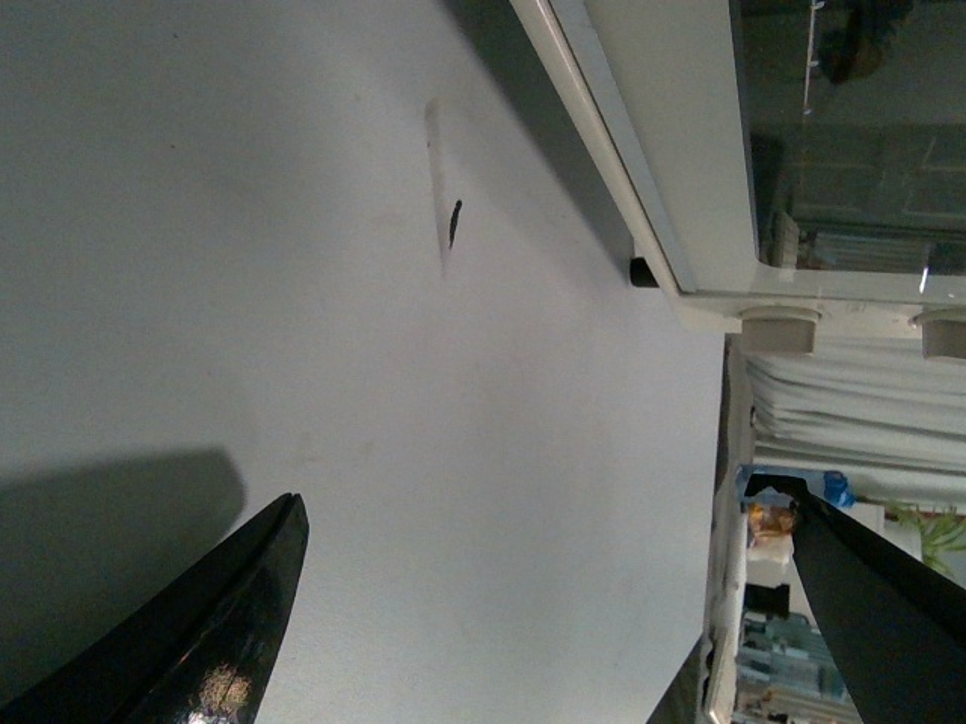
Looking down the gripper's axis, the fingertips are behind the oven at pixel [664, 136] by 3.8 in.
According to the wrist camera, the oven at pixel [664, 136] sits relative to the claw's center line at 1.7 in up.
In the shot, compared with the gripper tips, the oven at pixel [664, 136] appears higher.
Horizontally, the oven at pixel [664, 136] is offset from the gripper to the right.
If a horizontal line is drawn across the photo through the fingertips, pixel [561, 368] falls above it.
